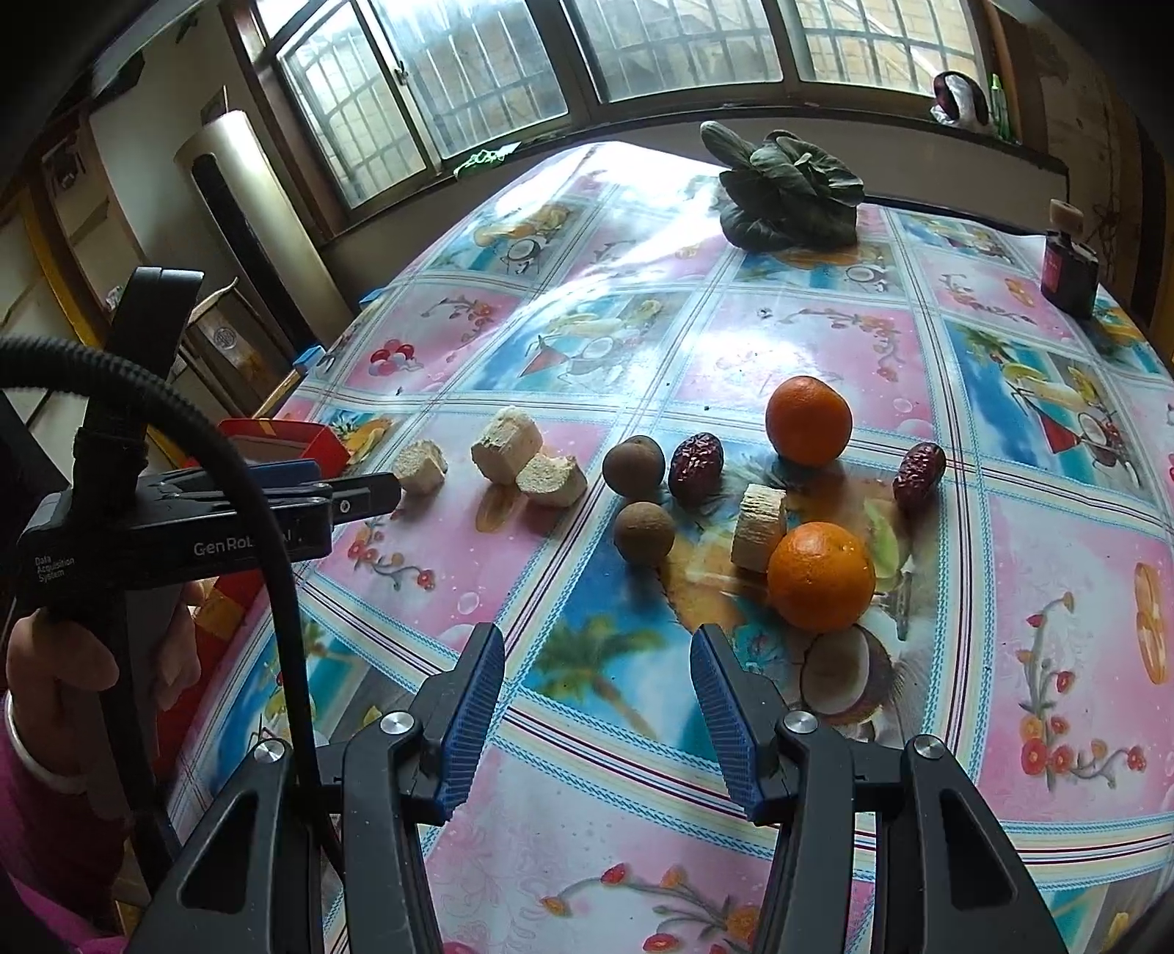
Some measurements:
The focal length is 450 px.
* **front-most of the plant at (792,194), the orange at (821,577):** The orange.
* **the brown ball at (642,531) depth estimate:** 6 inches.
